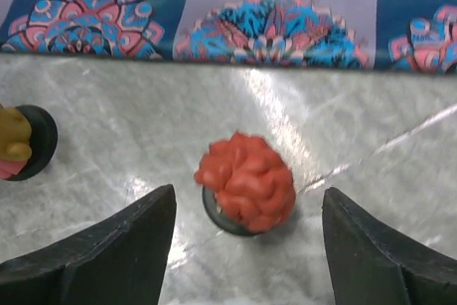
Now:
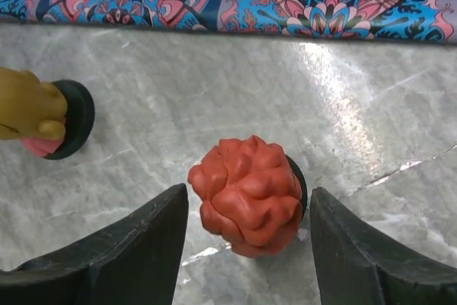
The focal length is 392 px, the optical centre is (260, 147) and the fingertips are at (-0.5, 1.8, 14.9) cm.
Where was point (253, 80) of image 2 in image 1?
[206, 102]
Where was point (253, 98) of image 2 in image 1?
[207, 118]
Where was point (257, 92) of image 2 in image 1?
[210, 113]
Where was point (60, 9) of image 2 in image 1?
[19, 39]
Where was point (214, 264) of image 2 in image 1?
[178, 265]
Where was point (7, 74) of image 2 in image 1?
out of view
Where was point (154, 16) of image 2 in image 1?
[114, 46]
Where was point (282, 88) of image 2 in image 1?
[232, 109]
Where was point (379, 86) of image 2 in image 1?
[312, 105]
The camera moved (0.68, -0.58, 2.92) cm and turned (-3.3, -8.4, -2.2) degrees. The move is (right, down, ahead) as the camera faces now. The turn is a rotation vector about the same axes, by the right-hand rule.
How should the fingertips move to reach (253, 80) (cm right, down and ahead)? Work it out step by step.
In image 1: (206, 102)
Lens distortion: small
Without the rotation = (206, 102) rotated by (3.3, 8.4, 2.2) degrees = (266, 78)
Shift in x = 266 − 253 = 13 px
Pixels from centre = 266 − 260 = 6 px
Depth = (focal length × move right − pixels from centre × move ahead) ÷ shift = (392 × 0.68 − 6 × 2.92) ÷ 13 = (266.56 − 17.52) ÷ 13 = 249.04 ÷ 13 = 19.2 cm
Right of the camera = (x − centre x) × depth ÷ focal length = (253 − 260) × 19.2 ÷ 392 = -0.3 cm
Down from the camera = (y − centre y) × depth ÷ focal length = (80 − 147) × 19.2 ÷ 392 = -3.3 cm
Offset = (right, down, depth) − fingertips = (-0.3, -3.3, 19.2) − (-0.5, 1.8, 14.9) = (0.2, -5.1, 4.3) cm
Between the fingers? no
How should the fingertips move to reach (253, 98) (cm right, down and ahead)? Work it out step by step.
In image 1: (207, 118)
Lens distortion: small
Without the rotation = (207, 118) rotated by (3.3, 8.4, 2.2) degrees = (266, 95)
Shift in x = 266 − 253 = 13 px
Pixels from centre = 266 − 260 = 6 px
Depth = (focal length × move right − pixels from centre × move ahead) ÷ shift = (392 × 0.68 − 6 × 2.92) ÷ 13 = (266.56 − 17.52) ÷ 13 = 249.04 ÷ 13 = 19.2 cm
Right of the camera = (x − centre x) × depth ÷ focal length = (253 − 260) × 19.2 ÷ 392 = -0.3 cm
Down from the camera = (y − centre y) × depth ÷ focal length = (98 − 147) × 19.2 ÷ 392 = -2.4 cm
Offset = (right, down, depth) − fingertips = (-0.3, -2.4, 19.2) − (-0.5, 1.8, 14.9) = (0.2, -4.2, 4.3) cm
Between the fingers? no
